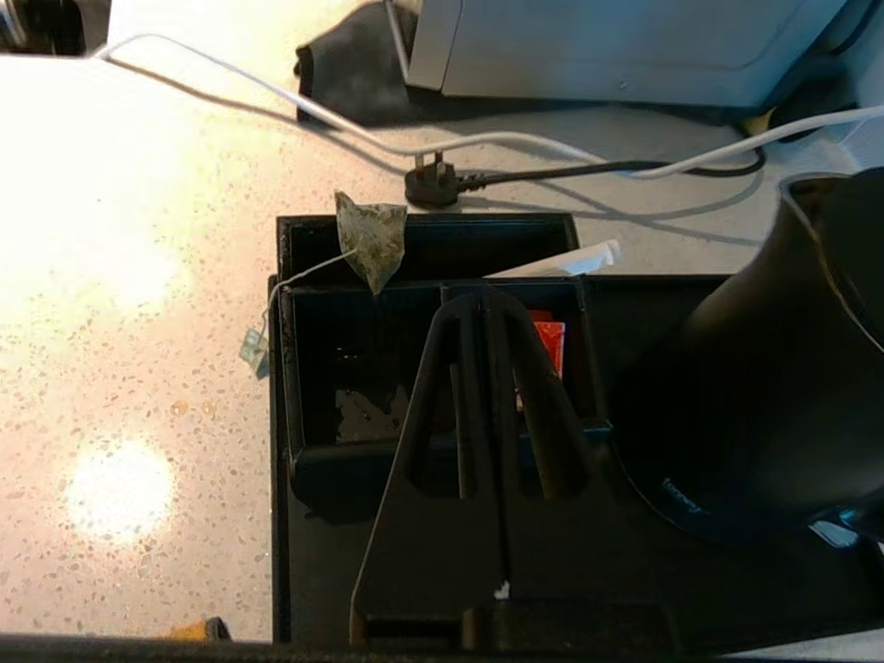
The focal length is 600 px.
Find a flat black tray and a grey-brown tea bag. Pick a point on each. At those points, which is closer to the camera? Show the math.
Flat black tray: pixel (761, 589), depth: about 33.9 cm
Grey-brown tea bag: pixel (370, 239), depth: about 27.2 cm
Depths: 27.2 < 33.9
Answer: grey-brown tea bag
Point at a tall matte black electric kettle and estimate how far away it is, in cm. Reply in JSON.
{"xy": [835, 368], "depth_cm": 22.2}
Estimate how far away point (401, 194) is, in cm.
43.0
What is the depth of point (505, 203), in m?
0.447
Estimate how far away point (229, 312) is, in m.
0.359
